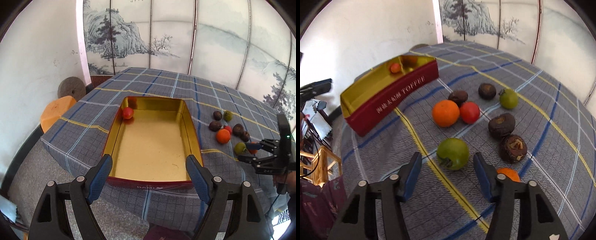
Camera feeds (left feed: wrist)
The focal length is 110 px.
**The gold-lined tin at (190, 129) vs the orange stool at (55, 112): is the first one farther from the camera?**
no

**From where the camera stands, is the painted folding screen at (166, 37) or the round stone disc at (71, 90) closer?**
the painted folding screen

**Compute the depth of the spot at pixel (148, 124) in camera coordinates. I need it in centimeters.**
30.8 cm, roughly.

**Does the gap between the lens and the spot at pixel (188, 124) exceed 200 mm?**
yes

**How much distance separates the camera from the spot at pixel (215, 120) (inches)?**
About 12.9 in from the camera.

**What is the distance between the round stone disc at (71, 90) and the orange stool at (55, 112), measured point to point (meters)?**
~0.857 m

